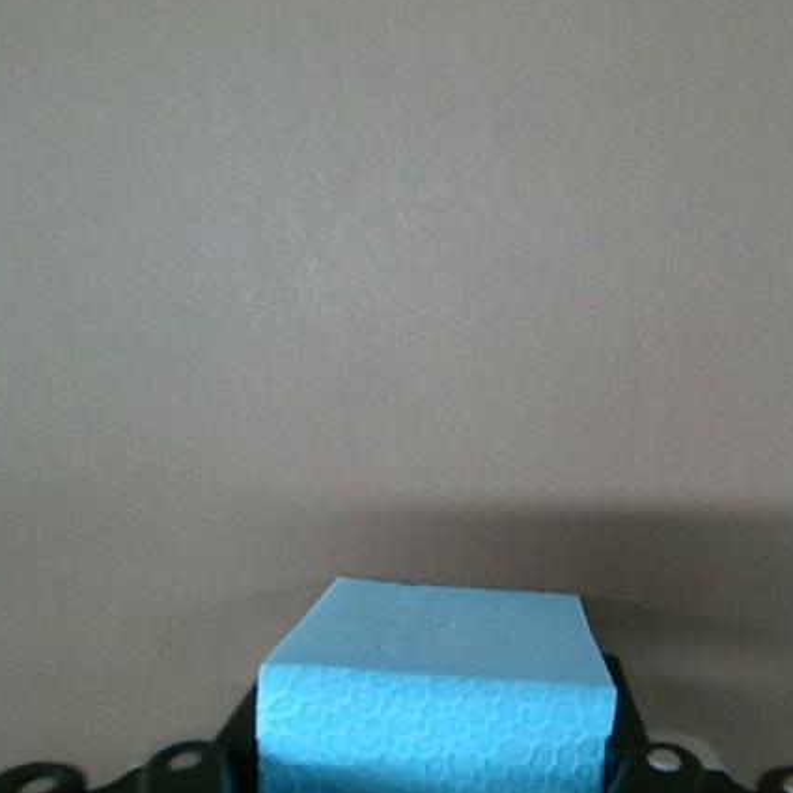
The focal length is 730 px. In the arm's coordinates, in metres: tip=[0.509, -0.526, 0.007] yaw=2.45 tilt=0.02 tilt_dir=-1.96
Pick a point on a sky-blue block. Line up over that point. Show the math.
Sky-blue block: at (437, 719)
Spot straight below the gripper: (445, 688)
Error right in the picture: about 0.002 m
Error up in the picture: about 0.012 m, after correcting for the viewing angle (in raw pixels, the point is below the landing spot)
Picture right, in the arm's axes = (cos(yaw), sin(yaw)) = (cos(2.45), sin(2.45)) = (-0.770, 0.638)
Picture up, in the arm's axes = (-sin(yaw), cos(yaw)) = (-0.638, -0.770)
Move = error right * picture right + error up * picture up = 0.002 * (-0.770, 0.638) + 0.012 * (-0.638, -0.770) = (-0.009, -0.008) m
Goal = tip + move = (0.509, -0.526) + (-0.009, -0.008) = (0.500, -0.534) m
Distance to move = sqrt((-0.009)^2 + (-0.008)^2) = 0.012 m
Lined up before moving (within 0.02 m)? 0.012 < 0.02, so yes
